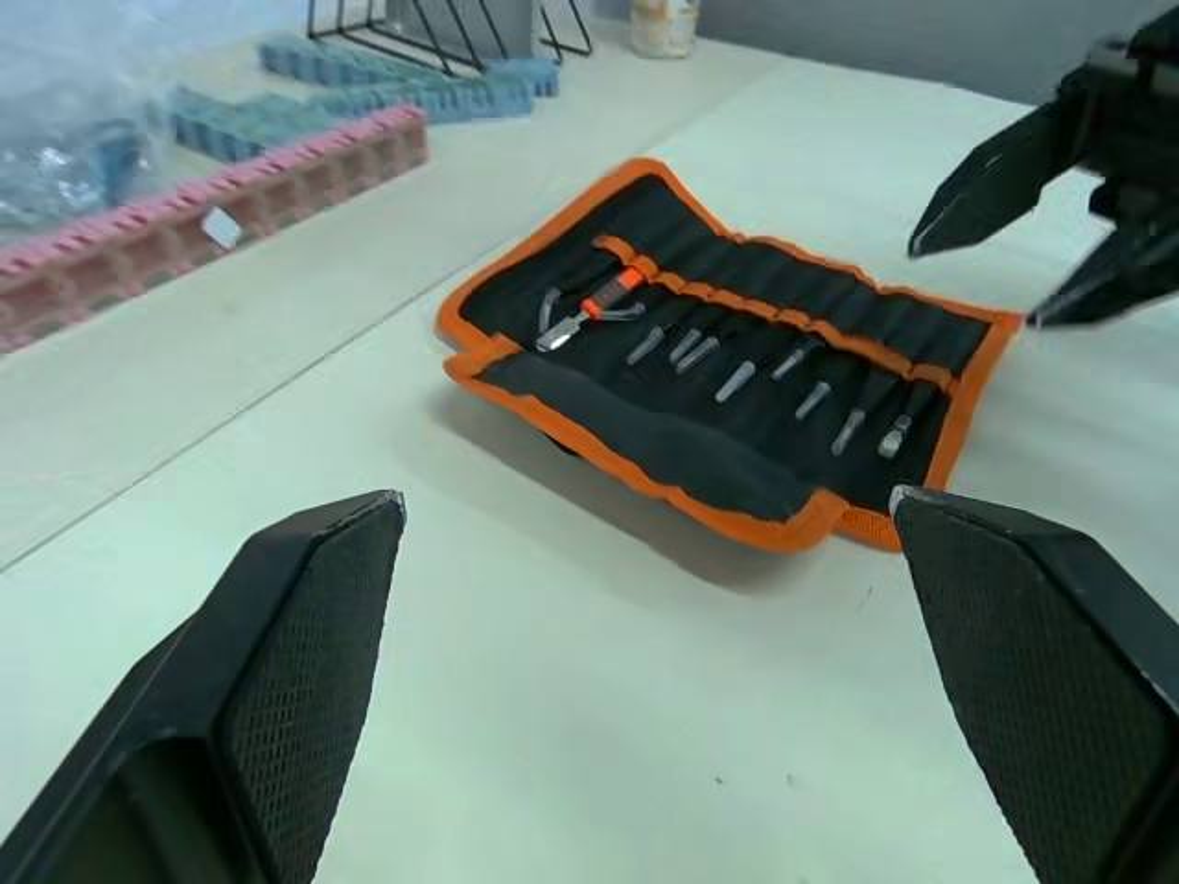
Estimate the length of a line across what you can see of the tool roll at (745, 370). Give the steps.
True size ≈ 21.5 cm
Opposite edges: (494, 264), (955, 460)
Size in the image = √((955 - 494)² + (460 - 264)²) = 501 px
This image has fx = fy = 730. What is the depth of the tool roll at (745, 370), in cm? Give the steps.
Depth = focal length × true size / size in the image = 730 × 21.5 / 501 = 31.3 cm
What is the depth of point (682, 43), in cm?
64.4
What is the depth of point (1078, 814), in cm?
6.5
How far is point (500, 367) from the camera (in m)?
0.280
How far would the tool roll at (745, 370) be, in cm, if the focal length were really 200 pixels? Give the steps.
Depth = focal length × true size / size in the image = 200 × 21.5 / 501 = 8.6 cm
